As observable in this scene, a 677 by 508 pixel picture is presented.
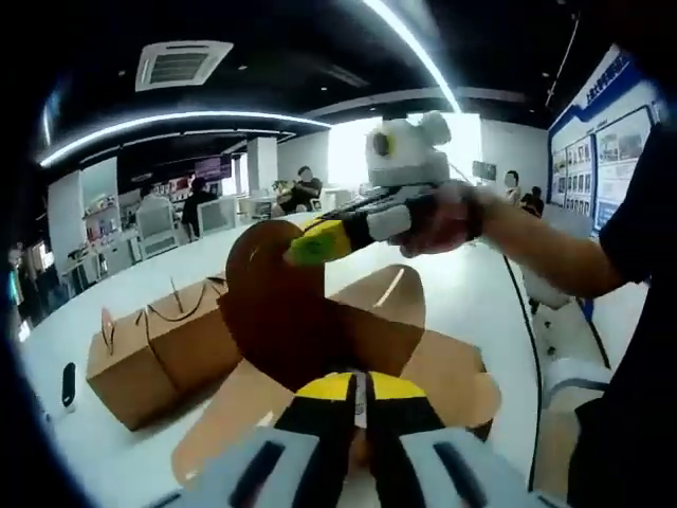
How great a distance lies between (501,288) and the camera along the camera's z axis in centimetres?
38.5

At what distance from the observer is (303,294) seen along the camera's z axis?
18.4 cm

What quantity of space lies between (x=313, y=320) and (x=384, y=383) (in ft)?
0.362

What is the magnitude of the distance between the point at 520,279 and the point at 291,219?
3.375 ft

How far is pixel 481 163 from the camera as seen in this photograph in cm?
337.9

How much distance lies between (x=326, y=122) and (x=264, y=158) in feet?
5.938

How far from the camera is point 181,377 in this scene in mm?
157

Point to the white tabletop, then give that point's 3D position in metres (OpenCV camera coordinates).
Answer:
(464,291), at (0.206, 0.037, 0.382)

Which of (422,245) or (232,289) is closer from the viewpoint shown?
(232,289)

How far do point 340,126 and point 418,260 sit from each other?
16.923 ft

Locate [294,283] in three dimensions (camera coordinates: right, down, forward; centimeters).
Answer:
(-4.9, 0.9, 17.6)

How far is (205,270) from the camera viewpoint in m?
0.498

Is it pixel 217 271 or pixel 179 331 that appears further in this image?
pixel 217 271

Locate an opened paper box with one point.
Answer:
[423,365]

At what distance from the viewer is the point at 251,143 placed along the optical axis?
462.6 cm

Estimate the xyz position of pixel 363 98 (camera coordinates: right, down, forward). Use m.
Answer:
(0.156, -3.302, 3.322)

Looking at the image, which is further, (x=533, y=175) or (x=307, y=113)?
(x=307, y=113)

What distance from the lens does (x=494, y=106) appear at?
2662mm

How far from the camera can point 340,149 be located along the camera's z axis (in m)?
4.633
